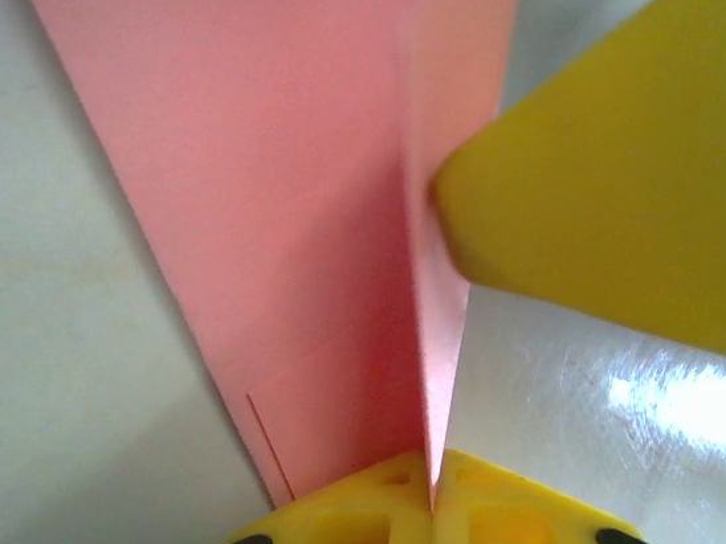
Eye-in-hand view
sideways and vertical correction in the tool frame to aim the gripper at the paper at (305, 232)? Left 2.0 cm; up 4.4 cm
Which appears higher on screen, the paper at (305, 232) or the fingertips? The paper at (305, 232)
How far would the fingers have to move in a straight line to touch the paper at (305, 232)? About 4.9 cm
